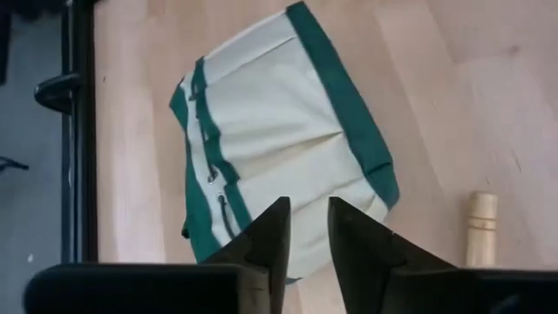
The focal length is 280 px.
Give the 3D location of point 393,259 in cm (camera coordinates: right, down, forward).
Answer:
(2.4, 2.2, 6.1)

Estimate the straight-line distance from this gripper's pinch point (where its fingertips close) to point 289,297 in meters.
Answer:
0.178

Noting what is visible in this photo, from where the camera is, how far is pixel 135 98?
14.65 inches

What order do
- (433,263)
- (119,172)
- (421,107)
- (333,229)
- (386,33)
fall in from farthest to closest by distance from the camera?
(119,172) → (386,33) → (421,107) → (333,229) → (433,263)

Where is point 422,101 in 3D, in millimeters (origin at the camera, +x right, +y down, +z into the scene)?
(126, -52, 251)

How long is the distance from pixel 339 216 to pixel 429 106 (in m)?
0.207

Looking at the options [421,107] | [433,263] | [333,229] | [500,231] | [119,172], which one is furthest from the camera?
[119,172]

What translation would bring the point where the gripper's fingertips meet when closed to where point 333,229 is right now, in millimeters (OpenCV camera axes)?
(7, 4, -15)

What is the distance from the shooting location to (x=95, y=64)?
414 mm

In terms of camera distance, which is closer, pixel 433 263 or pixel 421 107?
pixel 433 263

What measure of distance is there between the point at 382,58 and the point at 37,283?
0.292 metres

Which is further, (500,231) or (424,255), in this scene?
(500,231)

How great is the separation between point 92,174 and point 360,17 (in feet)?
1.220

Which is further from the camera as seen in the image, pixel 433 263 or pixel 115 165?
pixel 115 165

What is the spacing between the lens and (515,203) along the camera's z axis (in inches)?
8.37

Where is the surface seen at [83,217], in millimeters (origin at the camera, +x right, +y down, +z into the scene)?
(-240, 70, 339)

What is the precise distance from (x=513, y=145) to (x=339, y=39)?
182 millimetres

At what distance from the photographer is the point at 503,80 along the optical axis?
0.764ft

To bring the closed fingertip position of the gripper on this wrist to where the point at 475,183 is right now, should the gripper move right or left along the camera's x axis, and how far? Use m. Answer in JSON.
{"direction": "right", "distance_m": 0.145}

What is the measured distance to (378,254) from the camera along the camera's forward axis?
0.063m

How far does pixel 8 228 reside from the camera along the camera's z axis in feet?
5.264

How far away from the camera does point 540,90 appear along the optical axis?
0.223 m

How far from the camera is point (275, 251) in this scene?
64 mm

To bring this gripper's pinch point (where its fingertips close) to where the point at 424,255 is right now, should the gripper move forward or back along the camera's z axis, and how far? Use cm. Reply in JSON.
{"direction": "back", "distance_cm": 4.6}

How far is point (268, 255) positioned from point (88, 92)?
440mm

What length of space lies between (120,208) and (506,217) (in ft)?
1.276

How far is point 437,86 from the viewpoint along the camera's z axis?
0.819 feet
